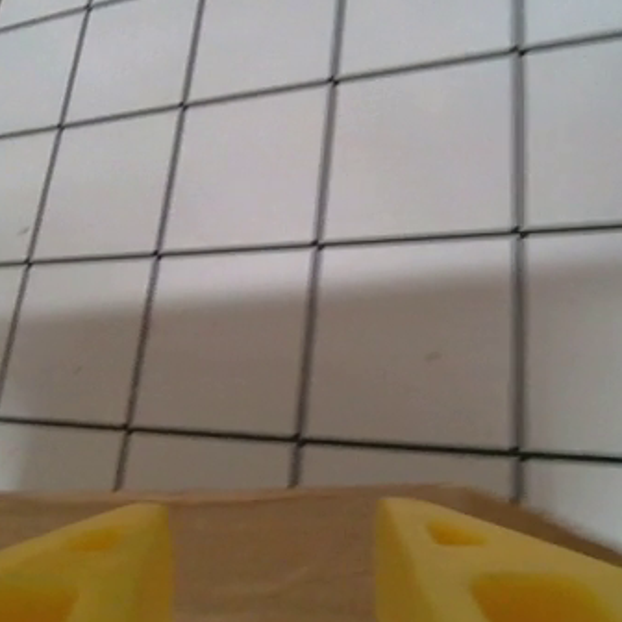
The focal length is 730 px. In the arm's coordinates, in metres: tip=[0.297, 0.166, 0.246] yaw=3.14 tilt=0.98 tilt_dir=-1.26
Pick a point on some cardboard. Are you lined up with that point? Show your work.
Cardboard: pixel (271, 563)
Going straight down, the gripper lands at: (530, 591)
Error right in the picture: about -0.032 m
Error up in the picture: about 0.003 m
Picture right, in the arm's axes = (cos(yaw), sin(yaw)) = (cos(3.14), sin(3.14)) = (-1.000, 0.002)
Picture up, in the arm's axes = (-sin(yaw), cos(yaw)) = (-0.002, -1.000)
Move = error right * picture right + error up * picture up = -0.032 * (-1.000, 0.002) + 0.003 * (-0.002, -1.000) = (0.032, -0.003) m
New position = tip + move = (0.297, 0.166) + (0.032, -0.003) = (0.329, 0.163) m
Distance to move = sqrt(0.032^2 + (-0.003)^2) = 0.032 m
Lined up (within 0.02 m)? 0.032 >= 0.02, so no
